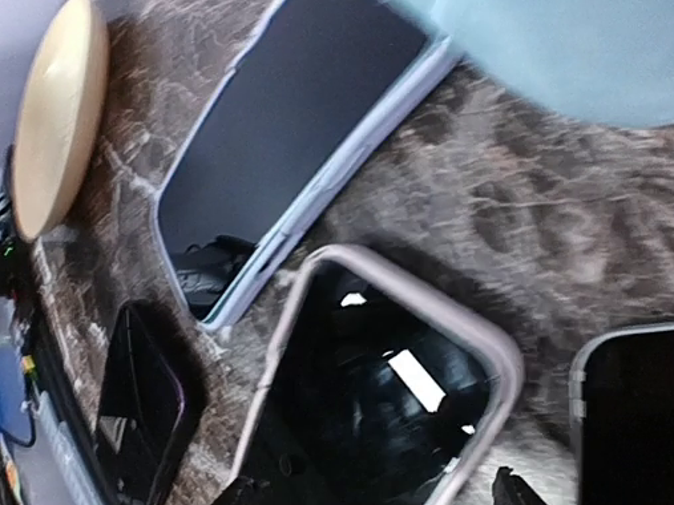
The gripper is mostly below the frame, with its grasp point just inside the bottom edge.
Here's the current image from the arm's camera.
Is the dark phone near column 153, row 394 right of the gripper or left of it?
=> left
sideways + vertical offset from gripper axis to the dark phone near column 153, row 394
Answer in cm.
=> left: 11.1 cm, down: 5.5 cm
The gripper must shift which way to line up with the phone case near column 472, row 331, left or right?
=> right
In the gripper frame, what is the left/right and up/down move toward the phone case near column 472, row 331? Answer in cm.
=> right: 2.4 cm, up: 2.5 cm
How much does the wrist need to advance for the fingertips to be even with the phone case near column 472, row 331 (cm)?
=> 3.3 cm
